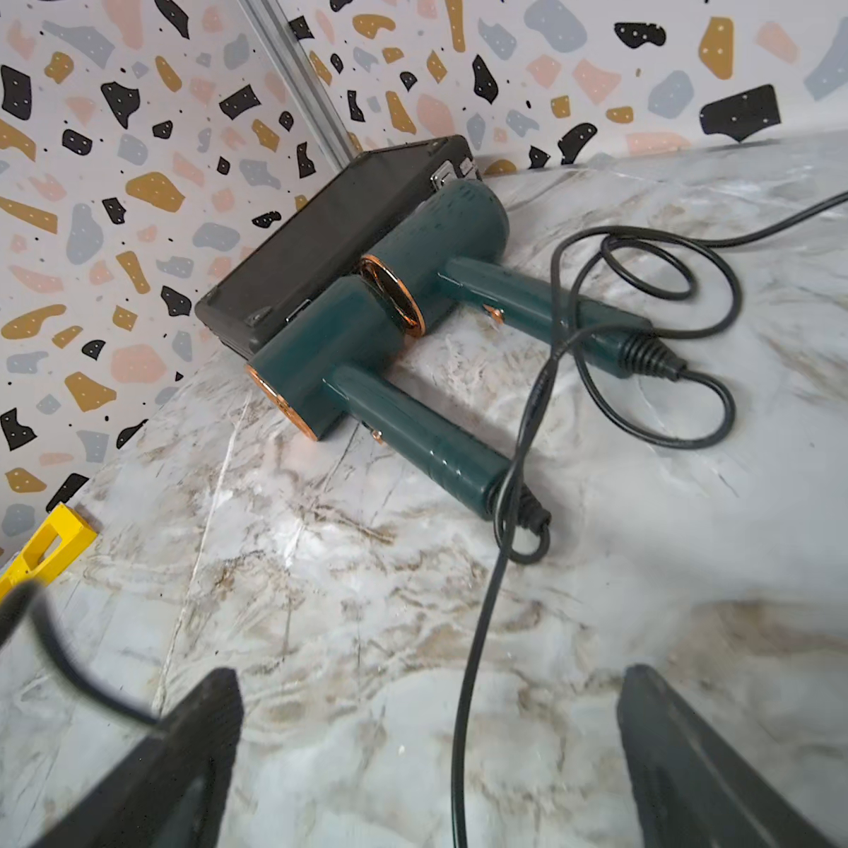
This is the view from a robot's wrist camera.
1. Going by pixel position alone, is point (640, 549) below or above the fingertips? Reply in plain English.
Point (640, 549) appears above the fingertips in the frame.
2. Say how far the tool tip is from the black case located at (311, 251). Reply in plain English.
I estimate 44.4 cm.
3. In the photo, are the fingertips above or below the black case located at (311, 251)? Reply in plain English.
In the photo, the fingertips are below the black case located at (311, 251).
